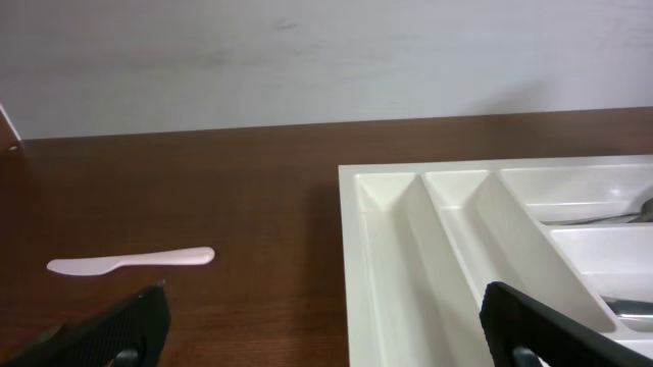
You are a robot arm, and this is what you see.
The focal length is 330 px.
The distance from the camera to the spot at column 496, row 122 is 59 cm.
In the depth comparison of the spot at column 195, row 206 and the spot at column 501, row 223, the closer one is the spot at column 501, row 223.
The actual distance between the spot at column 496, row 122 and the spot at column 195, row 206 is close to 52 cm.
